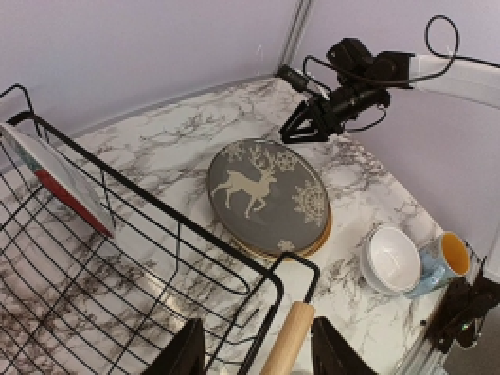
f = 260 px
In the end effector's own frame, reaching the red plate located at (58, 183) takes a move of one hundred eighty-four millimetres left, thirteen millimetres up and one hundred twenty-one millimetres forward.
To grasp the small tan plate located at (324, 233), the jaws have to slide right.
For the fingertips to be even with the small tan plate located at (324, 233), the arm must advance two hundred ninety-five millimetres.
